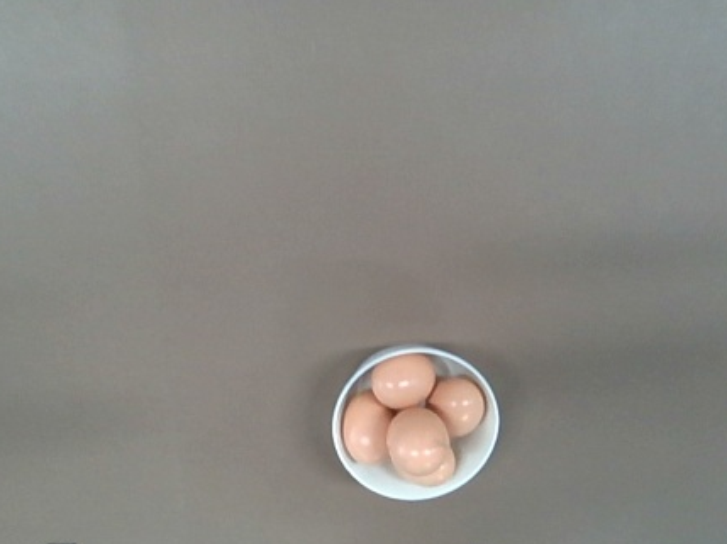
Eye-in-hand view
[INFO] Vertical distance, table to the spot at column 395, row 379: 0.049 meters.
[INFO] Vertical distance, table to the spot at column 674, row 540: 0.000 meters.
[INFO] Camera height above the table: 0.473 meters.
